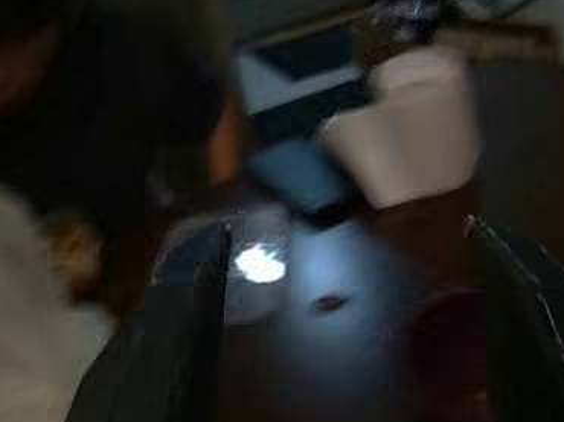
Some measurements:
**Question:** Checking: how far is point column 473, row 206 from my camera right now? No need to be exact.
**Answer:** 53 cm

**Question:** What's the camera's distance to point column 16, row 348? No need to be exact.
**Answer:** 38 cm

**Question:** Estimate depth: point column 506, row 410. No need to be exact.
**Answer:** 9 cm

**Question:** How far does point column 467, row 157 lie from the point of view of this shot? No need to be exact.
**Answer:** 55 cm

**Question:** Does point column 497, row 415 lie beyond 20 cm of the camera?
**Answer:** no

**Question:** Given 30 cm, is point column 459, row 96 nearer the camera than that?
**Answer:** no

